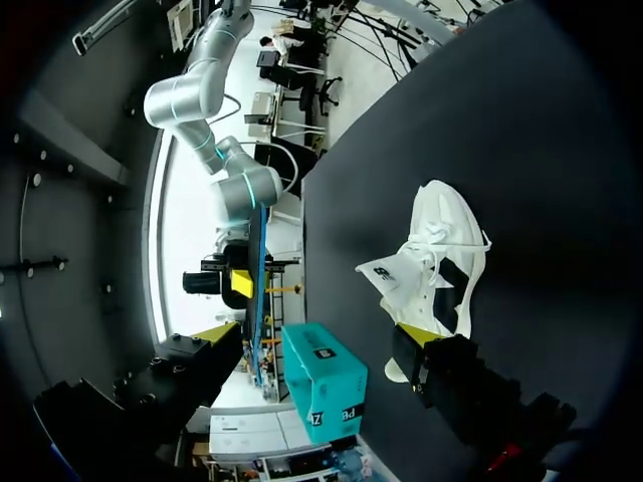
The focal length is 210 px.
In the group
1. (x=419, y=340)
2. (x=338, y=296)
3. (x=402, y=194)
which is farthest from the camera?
(x=338, y=296)

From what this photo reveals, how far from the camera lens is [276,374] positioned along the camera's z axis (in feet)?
9.06

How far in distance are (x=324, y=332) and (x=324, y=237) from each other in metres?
0.35

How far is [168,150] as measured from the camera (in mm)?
2494

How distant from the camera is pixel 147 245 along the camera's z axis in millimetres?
2276

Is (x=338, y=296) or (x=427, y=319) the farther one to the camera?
(x=338, y=296)

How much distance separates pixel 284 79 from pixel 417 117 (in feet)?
10.01

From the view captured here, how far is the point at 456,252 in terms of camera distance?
22.3cm

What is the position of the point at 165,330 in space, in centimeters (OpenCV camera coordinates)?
(-242.0, 132.7, 249.0)

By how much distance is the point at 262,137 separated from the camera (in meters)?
3.15

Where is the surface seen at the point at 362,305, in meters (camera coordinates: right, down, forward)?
(0.112, 0.155, 0.533)

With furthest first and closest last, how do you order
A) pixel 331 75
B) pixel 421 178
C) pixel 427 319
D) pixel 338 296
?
pixel 331 75 → pixel 338 296 → pixel 421 178 → pixel 427 319

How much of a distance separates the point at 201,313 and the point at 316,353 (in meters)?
3.09

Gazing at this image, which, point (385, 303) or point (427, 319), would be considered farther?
point (385, 303)

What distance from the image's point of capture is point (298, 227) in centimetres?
344.8

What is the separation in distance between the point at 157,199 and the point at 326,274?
10.001 ft

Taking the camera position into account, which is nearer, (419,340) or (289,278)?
(419,340)

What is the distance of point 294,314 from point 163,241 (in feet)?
8.26

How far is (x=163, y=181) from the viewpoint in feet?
8.74

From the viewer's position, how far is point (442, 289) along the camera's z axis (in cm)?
22.4

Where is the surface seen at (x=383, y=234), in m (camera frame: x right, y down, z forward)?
(0.141, -0.026, 0.455)

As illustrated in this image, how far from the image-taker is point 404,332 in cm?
8.8

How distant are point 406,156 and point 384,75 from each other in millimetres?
1832
